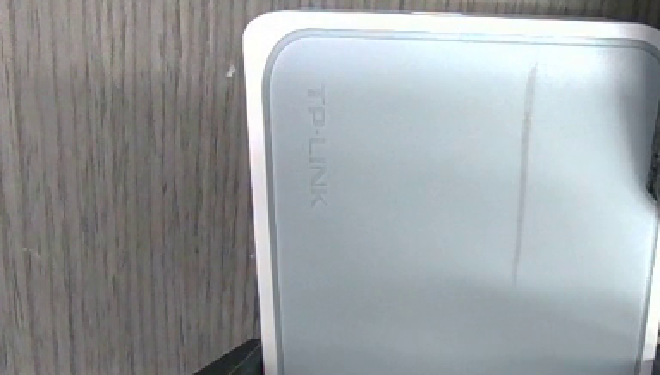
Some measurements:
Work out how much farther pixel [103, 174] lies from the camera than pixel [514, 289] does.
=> About 28 millimetres.
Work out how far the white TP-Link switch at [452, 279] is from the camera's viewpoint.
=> About 122 millimetres.
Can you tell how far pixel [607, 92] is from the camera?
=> About 111 millimetres.
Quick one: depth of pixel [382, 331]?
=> About 125 millimetres.
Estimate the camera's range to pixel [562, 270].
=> About 119 millimetres.
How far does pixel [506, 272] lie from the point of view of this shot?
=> About 120 millimetres.
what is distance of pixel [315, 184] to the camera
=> About 120 millimetres.
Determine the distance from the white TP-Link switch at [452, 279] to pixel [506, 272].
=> About 9 millimetres.
